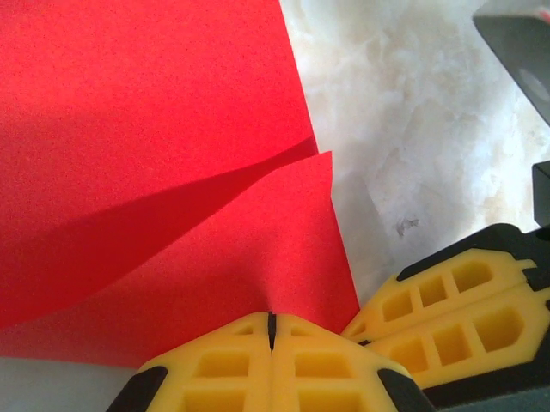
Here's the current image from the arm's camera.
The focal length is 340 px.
Operator: What's the camera depth reading for the point at (449, 311)? [millimeters] No need to be exact.
Robot: 92 mm.
Operator: The point at (196, 69) is how far from the camera? [millimeters] No need to be exact.
Robot: 82 mm.
Operator: Along the viewing direction, how far away is the point at (280, 379)? [millimeters] No need to be exact.
Robot: 60 mm.
